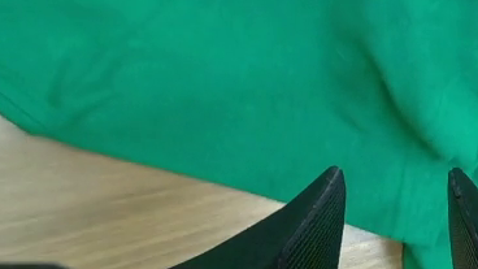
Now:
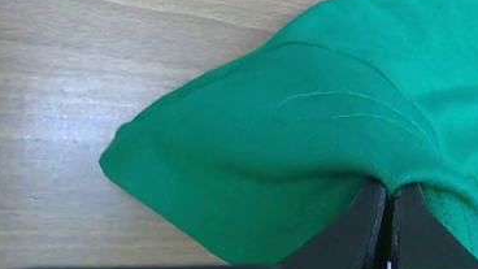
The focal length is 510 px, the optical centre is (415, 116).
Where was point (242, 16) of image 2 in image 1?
out of view
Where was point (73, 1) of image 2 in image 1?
out of view
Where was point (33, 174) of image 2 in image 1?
out of view
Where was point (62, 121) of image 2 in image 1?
out of view
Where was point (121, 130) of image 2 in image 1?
out of view
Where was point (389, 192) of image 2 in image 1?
on the gripper
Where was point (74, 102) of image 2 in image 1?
out of view
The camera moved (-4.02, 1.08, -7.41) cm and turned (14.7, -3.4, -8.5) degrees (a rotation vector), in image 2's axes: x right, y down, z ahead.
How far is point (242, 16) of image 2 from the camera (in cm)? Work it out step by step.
In image 1: out of view, so can't triangulate
Depth by eye: about 27.2 cm
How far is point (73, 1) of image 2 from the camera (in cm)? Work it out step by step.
In image 1: out of view, so can't triangulate
Depth by eye: about 23.6 cm
